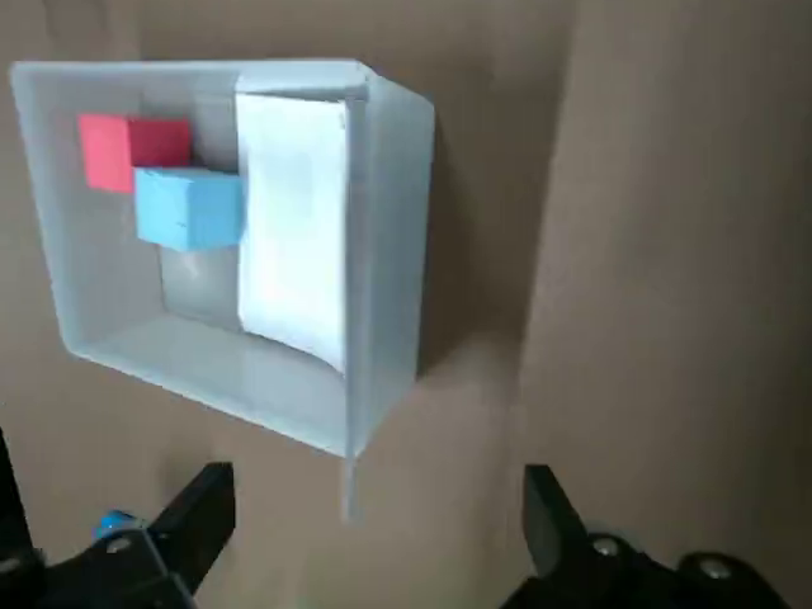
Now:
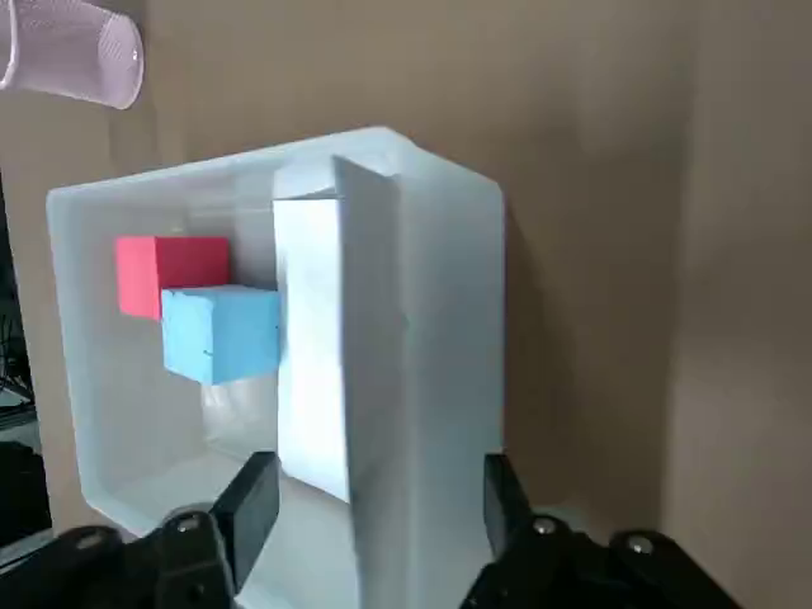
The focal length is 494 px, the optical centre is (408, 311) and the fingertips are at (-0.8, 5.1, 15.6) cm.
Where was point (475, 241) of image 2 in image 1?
[412, 146]
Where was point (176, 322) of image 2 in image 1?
[150, 198]
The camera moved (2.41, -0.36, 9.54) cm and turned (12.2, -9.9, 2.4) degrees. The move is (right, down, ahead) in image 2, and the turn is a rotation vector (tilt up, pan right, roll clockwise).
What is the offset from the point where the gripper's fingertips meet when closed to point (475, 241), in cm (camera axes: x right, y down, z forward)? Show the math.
Match in image 1: (412, 146)
Lens distortion: small
With the camera's turn undone = (412, 146) rotated by (-12.2, 9.9, -2.4) degrees = (492, 254)
Shift in x = 492 - 475 = 17 px
Pixels from centre = 492 - 408 = 84 px
Depth = (focal length × move right - pixels from centre × move ahead) / shift = (494 × 2.41 - 84 × 9.54) / 17 = (1190.54 - 801.36) / 17 = 389.18 / 17 = 22.9 cm
Right of the camera = (x - centre x) × depth / focal length = (475 - 408) × 22.9 / 494 = 3.1 cm
Down from the camera = (y - centre y) × depth / focal length = (241 - 311) × 22.9 / 494 = -3.2 cm
Offset = (right, down, depth) - fingertips = (3.1, -3.2, 22.9) - (-0.8, 5.1, 15.6) = (3.9, -8.3, 7.3) cm
Would closing now pinch that exact spot? no
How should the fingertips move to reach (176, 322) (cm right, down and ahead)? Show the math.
Match in image 1: (150, 198)
Lens distortion: small
With the camera's turn undone = (150, 198) rotated by (-12.2, 9.9, -2.4) degrees = (253, 317)
Shift in x = 253 - 176 = 77 px
Pixels from centre = 253 - 408 = -155 px
Depth = (focal length × move right - pixels from centre × move ahead) / shift = (494 × 2.41 - (-155) × 9.54) / 77 = (1190.54 - (-1478.7)) / 77 = 2669.24 / 77 = 34.7 cm
Right of the camera = (x - centre x) × depth / focal length = (176 - 408) × 34.7 / 494 = -16.3 cm
Down from the camera = (y - centre y) × depth / focal length = (322 - 311) × 34.7 / 494 = 0.8 cm
Offset = (right, down, depth) - fingertips = (-16.3, 0.8, 34.7) - (-0.8, 5.1, 15.6) = (-15.5, -4.3, 19.1) cm
Would closing now pinch that exact spot? no
